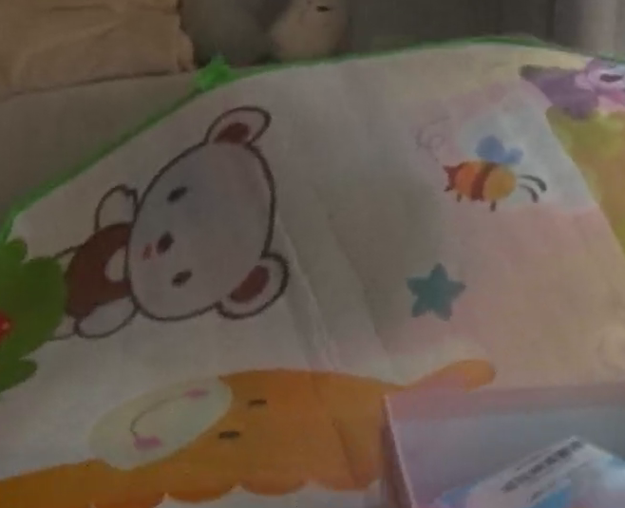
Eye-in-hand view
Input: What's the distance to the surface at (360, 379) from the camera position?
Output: Approximately 20.9 inches.
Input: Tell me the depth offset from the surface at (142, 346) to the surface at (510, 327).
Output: Approximately -3.9 inches.
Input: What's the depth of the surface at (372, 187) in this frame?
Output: Approximately 24.2 inches.
